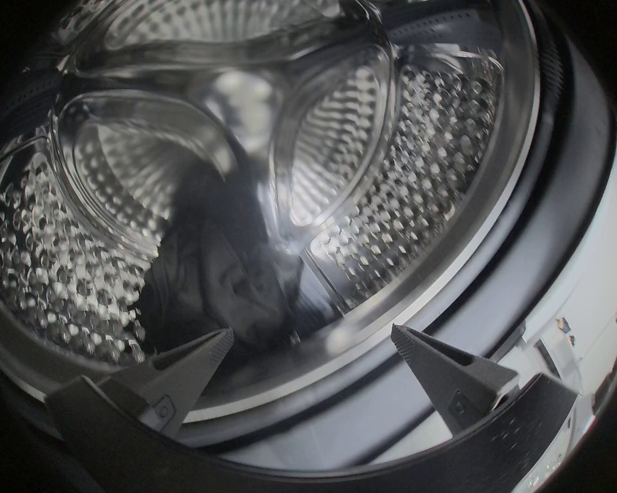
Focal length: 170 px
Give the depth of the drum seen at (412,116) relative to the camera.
196 millimeters
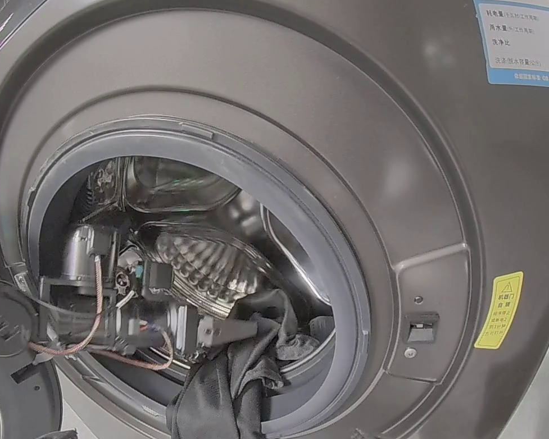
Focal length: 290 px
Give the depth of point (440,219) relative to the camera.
148 millimeters
